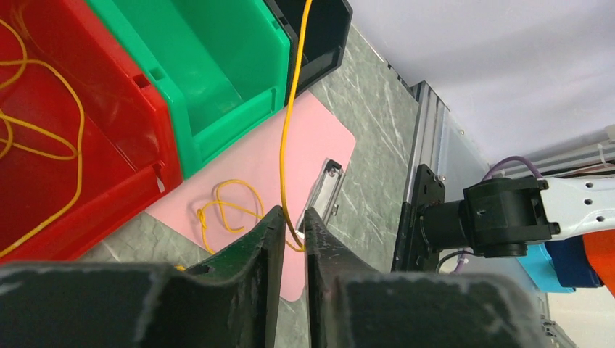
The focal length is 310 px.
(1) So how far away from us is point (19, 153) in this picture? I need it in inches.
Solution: Roughly 7.2 inches
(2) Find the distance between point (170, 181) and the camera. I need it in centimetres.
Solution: Roughly 20.2 centimetres
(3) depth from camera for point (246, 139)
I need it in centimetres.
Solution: Roughly 29.4 centimetres
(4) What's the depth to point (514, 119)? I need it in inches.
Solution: Roughly 23.4 inches
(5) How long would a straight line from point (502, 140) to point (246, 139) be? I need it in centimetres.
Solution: Roughly 57.5 centimetres
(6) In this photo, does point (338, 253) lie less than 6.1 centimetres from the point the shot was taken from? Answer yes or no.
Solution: No
